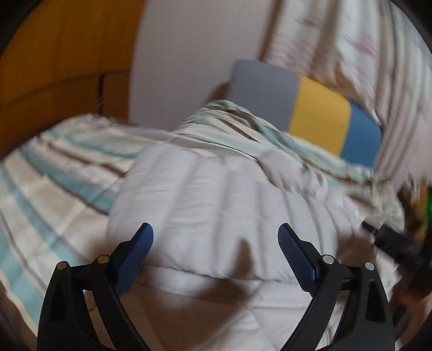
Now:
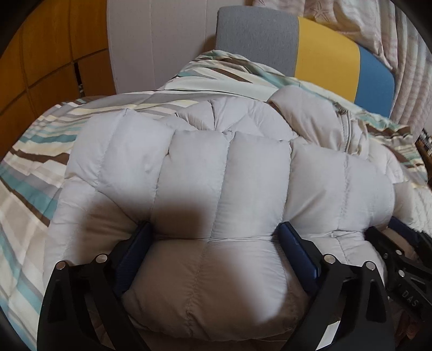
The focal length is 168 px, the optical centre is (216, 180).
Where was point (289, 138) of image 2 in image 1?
[264, 182]
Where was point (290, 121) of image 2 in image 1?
[267, 174]
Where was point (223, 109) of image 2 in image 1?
[228, 163]
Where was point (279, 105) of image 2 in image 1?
[262, 163]
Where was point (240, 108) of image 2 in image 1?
[238, 164]
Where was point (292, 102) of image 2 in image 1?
[271, 162]
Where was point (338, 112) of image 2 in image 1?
[302, 170]
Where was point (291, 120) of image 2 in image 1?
[268, 174]
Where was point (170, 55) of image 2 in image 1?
[185, 93]
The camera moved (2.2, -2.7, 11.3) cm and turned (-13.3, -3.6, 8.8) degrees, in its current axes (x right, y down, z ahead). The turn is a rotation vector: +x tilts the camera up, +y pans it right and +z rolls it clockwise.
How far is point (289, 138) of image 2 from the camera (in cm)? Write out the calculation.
In image 1: (264, 182)
Lens distortion: too large to triangulate
Estimated depth ~ 15.8 cm
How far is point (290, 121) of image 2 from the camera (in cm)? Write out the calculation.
In image 1: (267, 174)
Lens distortion: too large to triangulate
Estimated depth ~ 16.9 cm
